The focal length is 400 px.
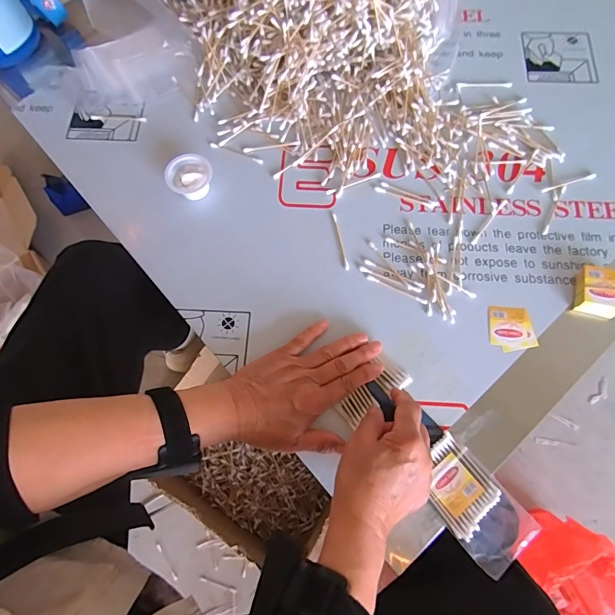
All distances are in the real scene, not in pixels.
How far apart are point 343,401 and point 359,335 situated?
2.80 inches

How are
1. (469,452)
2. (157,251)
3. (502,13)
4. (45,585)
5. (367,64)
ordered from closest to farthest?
(45,585) < (469,452) < (157,251) < (367,64) < (502,13)

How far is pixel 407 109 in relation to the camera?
496 mm

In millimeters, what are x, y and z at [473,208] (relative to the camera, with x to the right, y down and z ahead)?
(199, -119, 480)

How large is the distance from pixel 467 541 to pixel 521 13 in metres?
0.710

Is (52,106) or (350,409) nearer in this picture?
(350,409)

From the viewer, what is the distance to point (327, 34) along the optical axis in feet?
1.546

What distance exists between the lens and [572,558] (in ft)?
1.872

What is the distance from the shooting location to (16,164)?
1.053 m

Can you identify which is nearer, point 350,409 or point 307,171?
point 350,409

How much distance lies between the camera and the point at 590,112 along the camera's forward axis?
0.516 m

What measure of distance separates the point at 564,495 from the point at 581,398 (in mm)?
202

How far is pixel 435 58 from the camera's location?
531 millimetres

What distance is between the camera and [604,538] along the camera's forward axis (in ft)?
1.935

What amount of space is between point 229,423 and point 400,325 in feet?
0.677

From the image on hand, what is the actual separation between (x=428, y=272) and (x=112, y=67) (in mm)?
492

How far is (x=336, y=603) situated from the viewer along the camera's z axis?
26.6 centimetres

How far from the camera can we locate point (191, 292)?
0.455 m

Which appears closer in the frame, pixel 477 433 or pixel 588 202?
pixel 477 433

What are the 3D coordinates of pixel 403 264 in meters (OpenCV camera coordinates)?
(0.111, -0.049, 0.461)

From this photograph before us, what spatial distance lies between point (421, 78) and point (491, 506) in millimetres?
484

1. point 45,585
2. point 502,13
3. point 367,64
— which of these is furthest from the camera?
point 502,13

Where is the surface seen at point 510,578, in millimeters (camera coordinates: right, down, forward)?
(179, 239, 353)
